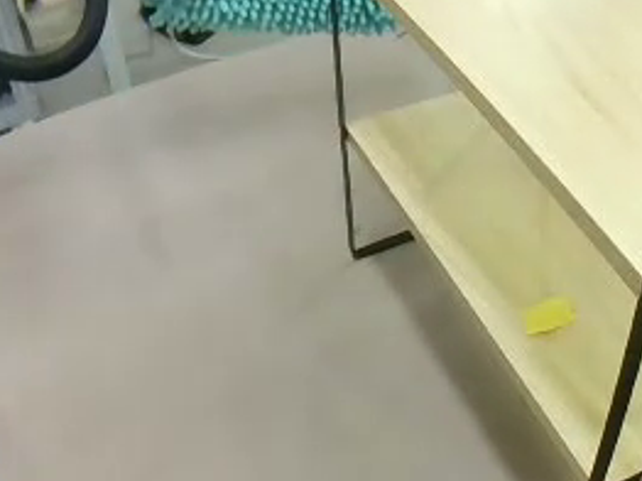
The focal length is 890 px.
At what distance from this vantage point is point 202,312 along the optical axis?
847mm

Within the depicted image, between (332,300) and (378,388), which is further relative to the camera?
(332,300)

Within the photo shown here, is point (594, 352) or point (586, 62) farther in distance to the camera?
point (594, 352)

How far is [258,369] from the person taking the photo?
2.603 ft

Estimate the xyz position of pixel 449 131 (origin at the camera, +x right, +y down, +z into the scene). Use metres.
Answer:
(0.108, -0.095, 0.751)

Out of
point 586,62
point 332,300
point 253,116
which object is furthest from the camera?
point 253,116

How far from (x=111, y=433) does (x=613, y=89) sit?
1.692 feet

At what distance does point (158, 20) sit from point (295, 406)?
410 millimetres

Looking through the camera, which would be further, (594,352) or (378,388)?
(378,388)

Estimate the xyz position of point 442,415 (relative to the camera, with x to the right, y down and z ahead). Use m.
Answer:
(0.103, 0.149, 0.739)

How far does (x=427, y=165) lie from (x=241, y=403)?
0.860ft

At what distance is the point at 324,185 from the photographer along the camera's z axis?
0.958 metres

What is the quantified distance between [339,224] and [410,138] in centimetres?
18.9

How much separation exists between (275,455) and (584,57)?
1.355 feet

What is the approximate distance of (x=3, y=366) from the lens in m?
0.829

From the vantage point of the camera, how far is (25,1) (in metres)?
2.914

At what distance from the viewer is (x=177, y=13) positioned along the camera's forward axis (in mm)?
863

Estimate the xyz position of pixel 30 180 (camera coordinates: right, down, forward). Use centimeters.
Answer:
(-34.7, -7.8, 102.3)

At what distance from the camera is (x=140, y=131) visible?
3.478 feet

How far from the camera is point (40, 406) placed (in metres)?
0.791

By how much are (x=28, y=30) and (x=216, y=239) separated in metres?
2.243

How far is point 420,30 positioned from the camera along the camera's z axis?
54.5 cm

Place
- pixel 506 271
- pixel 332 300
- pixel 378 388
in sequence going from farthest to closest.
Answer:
pixel 332 300
pixel 378 388
pixel 506 271
